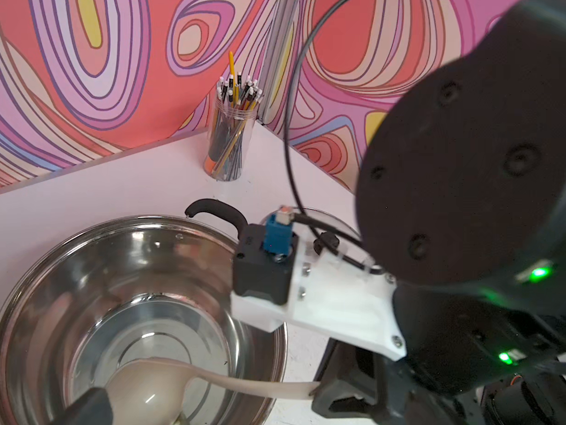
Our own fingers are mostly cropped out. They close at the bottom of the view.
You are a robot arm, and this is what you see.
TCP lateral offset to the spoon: left by 12 cm
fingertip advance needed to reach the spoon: 16 cm
